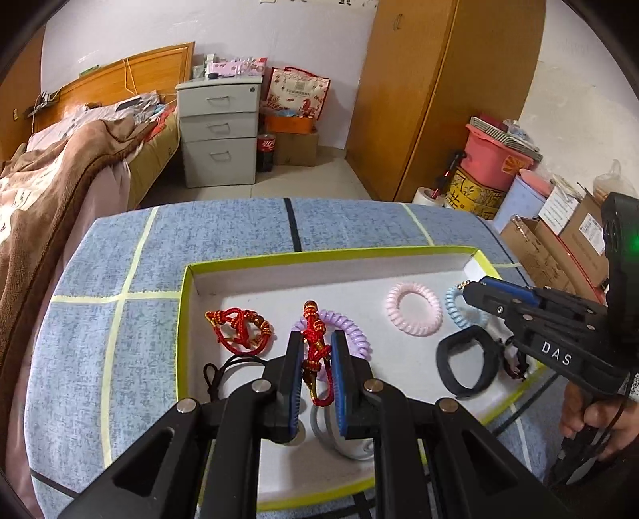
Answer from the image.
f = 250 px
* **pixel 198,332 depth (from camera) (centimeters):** 14.6
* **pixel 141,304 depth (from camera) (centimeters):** 15.8
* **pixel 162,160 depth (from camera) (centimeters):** 79.8
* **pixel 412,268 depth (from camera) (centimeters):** 21.6
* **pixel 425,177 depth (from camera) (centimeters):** 94.6
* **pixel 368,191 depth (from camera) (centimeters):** 131.6
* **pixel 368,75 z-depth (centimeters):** 106.3
